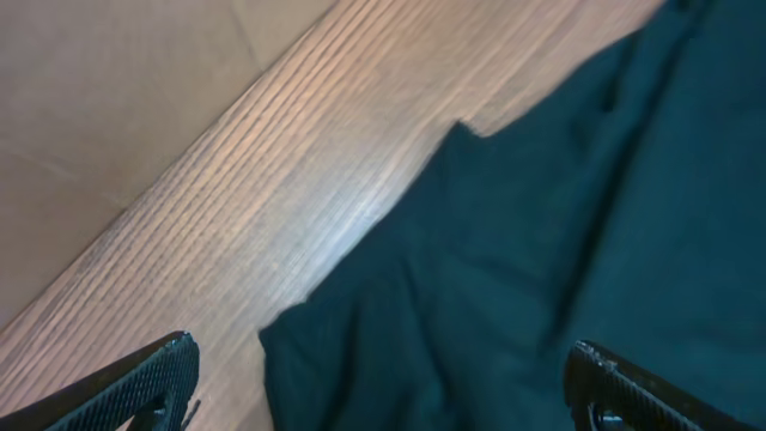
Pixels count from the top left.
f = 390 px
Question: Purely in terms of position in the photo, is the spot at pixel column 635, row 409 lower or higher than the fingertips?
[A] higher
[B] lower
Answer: B

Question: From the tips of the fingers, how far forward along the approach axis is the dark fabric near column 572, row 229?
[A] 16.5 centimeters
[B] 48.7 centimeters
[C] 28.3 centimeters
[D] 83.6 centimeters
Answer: A

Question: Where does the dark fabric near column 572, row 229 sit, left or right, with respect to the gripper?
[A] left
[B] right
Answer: B

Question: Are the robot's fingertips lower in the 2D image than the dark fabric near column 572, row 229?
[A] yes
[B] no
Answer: A

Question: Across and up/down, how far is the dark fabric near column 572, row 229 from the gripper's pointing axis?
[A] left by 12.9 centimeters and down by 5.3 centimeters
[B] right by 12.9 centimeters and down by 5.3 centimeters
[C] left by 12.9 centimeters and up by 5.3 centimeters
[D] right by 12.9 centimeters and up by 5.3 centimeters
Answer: B

